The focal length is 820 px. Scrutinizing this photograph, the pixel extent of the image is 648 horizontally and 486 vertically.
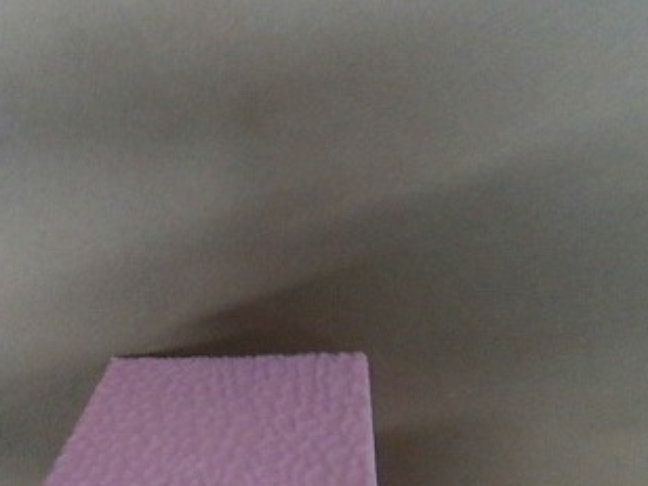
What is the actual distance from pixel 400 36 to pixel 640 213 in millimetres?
59

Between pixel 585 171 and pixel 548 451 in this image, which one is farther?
pixel 548 451

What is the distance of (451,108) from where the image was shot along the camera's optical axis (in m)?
0.163

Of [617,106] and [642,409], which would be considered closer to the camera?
[617,106]

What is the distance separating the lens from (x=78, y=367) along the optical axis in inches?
7.30

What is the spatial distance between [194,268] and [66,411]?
0.166ft

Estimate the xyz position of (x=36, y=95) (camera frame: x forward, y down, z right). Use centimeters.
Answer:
(16.3, -3.1, -6.0)

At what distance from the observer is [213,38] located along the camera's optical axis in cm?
15.8

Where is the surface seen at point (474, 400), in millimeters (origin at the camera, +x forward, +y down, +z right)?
(186, 34, 32)

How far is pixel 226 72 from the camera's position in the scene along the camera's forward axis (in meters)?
0.161

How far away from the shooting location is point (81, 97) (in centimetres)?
16.3

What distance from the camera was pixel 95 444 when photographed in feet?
0.488

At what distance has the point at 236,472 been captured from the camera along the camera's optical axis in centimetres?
14.2

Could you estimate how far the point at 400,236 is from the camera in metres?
0.172

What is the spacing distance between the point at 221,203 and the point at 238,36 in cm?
3.5

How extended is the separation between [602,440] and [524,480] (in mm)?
19

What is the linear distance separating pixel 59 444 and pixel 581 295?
12.4 centimetres

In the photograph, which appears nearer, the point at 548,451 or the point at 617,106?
the point at 617,106

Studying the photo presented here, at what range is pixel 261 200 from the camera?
170 millimetres

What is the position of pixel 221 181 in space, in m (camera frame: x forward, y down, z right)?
(0.169, -0.013, -0.021)
